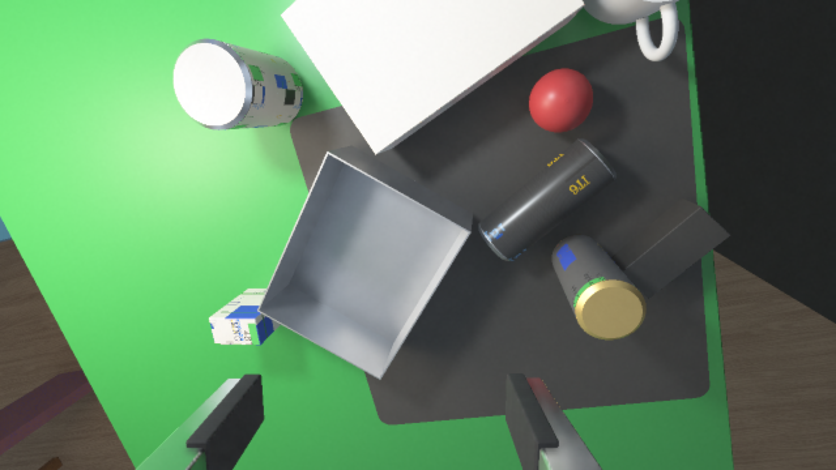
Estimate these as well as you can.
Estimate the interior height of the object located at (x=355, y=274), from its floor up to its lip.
approximately 0.072m
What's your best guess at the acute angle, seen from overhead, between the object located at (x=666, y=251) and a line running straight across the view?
approximately 49°
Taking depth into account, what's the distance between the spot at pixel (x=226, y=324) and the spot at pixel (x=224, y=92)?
approximately 0.248m
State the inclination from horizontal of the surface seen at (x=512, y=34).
approximately 0°
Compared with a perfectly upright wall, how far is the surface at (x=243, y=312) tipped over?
approximately 2°
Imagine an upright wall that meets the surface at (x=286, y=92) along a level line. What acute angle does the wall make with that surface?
approximately 0°
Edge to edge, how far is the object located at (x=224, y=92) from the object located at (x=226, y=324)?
approximately 0.199m
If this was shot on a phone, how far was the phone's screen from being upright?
approximately 71°
